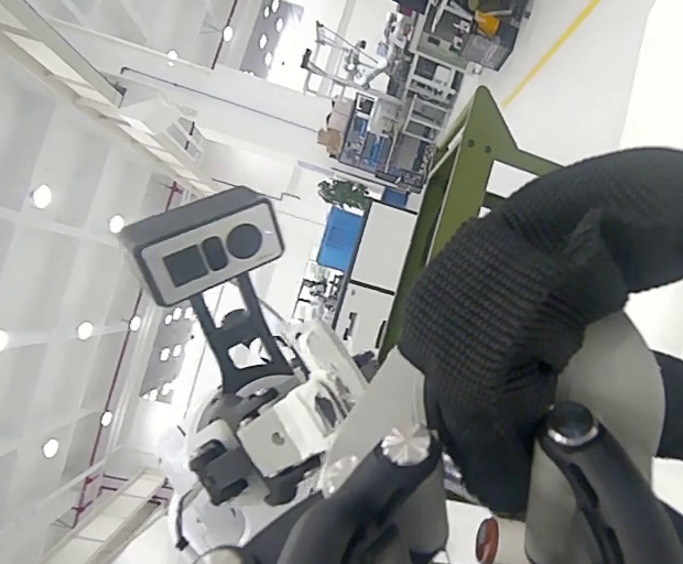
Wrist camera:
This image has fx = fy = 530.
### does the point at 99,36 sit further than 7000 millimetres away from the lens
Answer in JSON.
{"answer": false}

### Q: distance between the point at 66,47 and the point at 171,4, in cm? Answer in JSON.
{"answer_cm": 226.2}

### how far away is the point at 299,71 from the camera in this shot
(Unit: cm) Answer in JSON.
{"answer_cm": 700.3}

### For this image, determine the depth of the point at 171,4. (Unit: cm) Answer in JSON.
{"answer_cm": 619.3}

